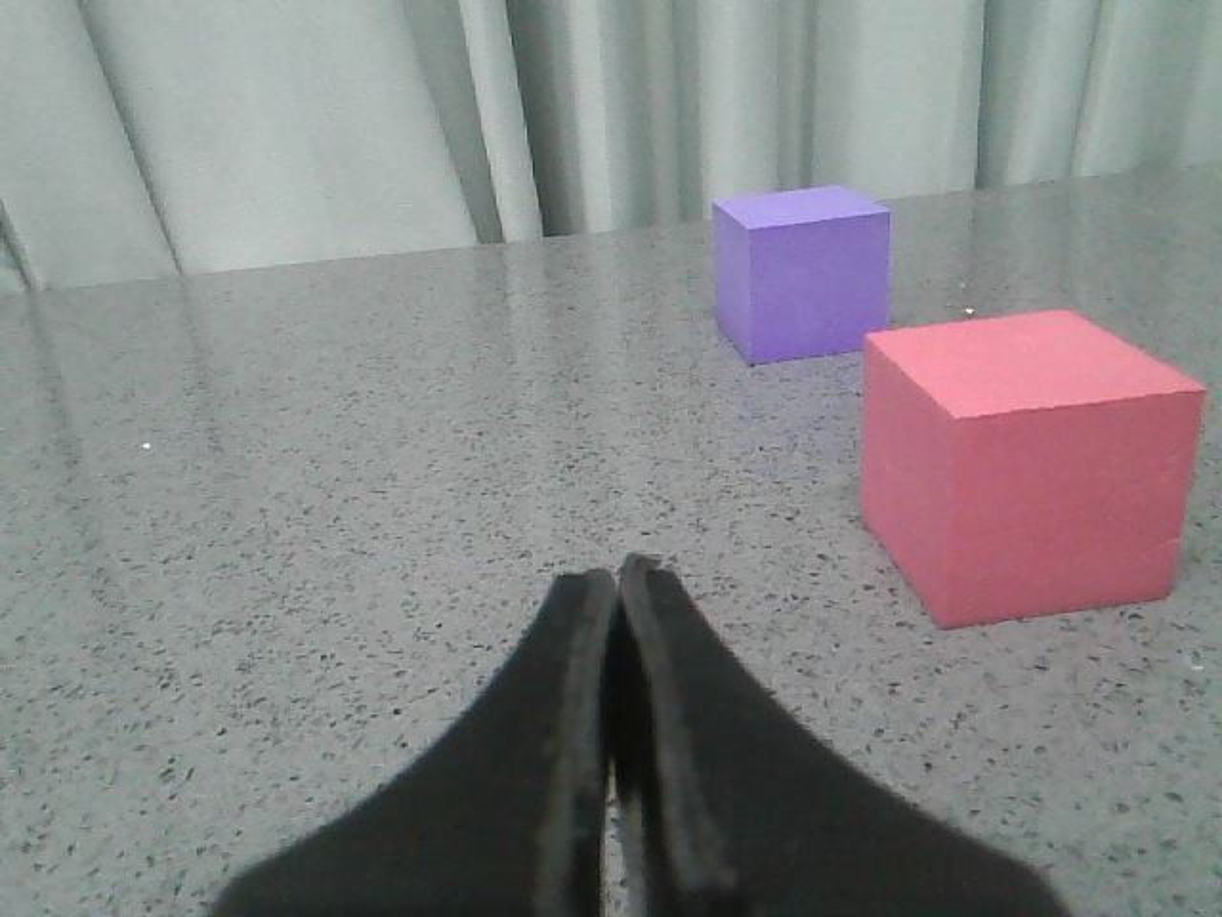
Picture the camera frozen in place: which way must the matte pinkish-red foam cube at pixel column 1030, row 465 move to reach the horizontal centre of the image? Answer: left
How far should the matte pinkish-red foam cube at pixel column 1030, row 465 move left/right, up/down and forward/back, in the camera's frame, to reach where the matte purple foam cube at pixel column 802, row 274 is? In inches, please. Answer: left: 0.7 inches, up: 2.8 inches, forward: 6.7 inches
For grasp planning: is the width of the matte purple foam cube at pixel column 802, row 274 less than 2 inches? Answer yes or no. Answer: no
